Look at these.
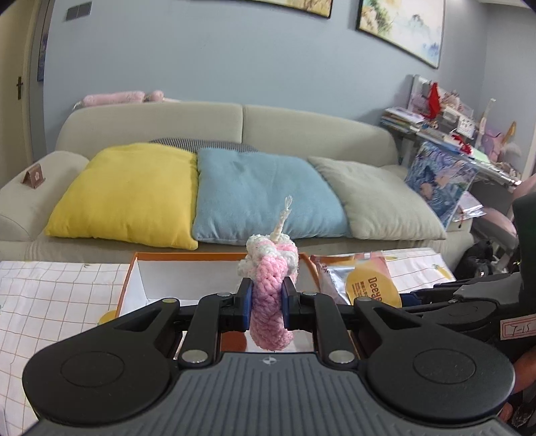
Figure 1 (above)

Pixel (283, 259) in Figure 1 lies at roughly 0.147 m from the camera.
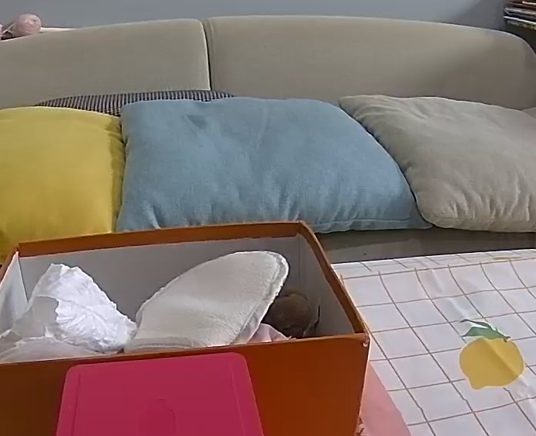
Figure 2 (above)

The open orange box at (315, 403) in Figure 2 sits 0.407 m from the camera.
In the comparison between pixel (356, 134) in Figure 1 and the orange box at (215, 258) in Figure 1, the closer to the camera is the orange box at (215, 258) in Figure 1.
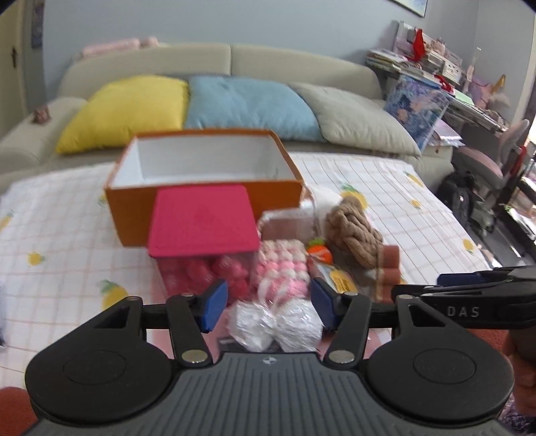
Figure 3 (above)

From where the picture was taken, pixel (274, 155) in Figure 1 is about 0.839 m away.
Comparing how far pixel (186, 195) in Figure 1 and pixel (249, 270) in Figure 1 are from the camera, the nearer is pixel (249, 270) in Figure 1.
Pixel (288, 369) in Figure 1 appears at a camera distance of 0.055 m.
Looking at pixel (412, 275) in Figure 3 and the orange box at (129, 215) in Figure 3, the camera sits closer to the orange box at (129, 215) in Figure 3.
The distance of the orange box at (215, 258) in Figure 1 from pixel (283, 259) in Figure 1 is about 0.278 m.
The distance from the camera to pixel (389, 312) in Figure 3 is 0.087 m.
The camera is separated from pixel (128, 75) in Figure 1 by 1.006 m.
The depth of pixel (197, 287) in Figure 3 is 0.289 m.
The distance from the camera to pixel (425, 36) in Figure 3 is 1.210 m.
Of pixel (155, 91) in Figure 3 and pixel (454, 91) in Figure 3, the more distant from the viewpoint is pixel (454, 91) in Figure 3.
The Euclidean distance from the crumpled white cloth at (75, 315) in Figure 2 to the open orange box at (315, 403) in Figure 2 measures 0.186 m.
